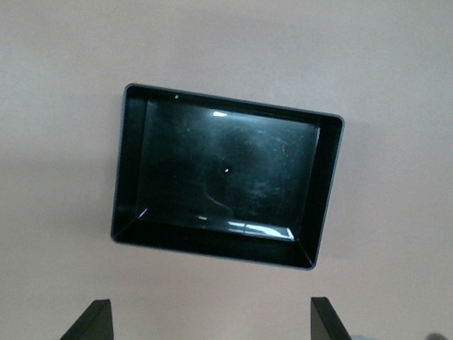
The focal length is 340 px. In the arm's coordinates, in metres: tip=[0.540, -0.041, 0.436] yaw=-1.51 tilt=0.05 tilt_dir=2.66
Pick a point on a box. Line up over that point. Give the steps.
Box: pixel (327, 188)
Going straight down, the gripper lands at: (231, 175)
Offset right in the image ≈ 0.152 m
Offset up in the image ≈ -0.011 m
Image right, in the arm's axes = (cos(yaw), sin(yaw)) = (cos(-1.51), sin(-1.51)) = (0.061, -0.998)
Image up, in the arm's axes = (-sin(yaw), cos(yaw)) = (0.998, 0.061)
Move = offset right × image right + offset up × image up = 0.152 × (0.061, -0.998) + (-0.011) × (0.998, 0.061) = (-0.002, -0.152) m
New position = tip + move = (0.540, -0.041) + (-0.002, -0.152) = (0.538, -0.193) m
Distance to move = √((-0.002)² + (-0.152)²) = 0.152 m
Lined up already (within 0.02 m)? 0.152 ≥ 0.02, so no
